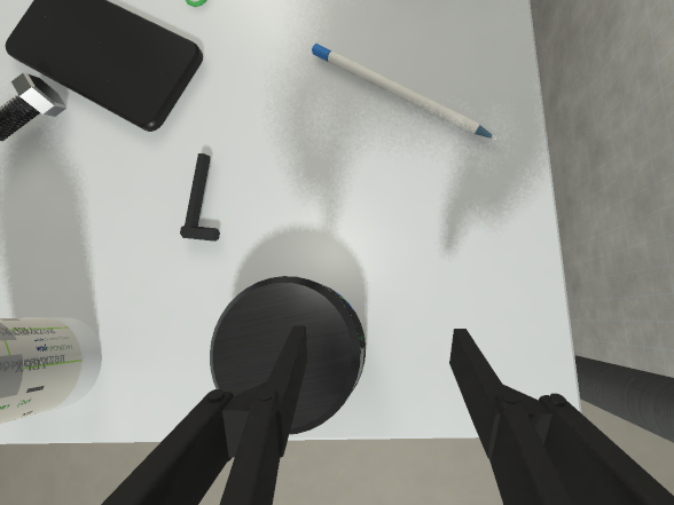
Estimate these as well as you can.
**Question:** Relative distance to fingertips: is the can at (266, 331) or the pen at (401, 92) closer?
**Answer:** The can

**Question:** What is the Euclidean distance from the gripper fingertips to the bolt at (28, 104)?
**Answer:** 0.304 m

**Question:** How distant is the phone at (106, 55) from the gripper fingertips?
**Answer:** 0.293 m

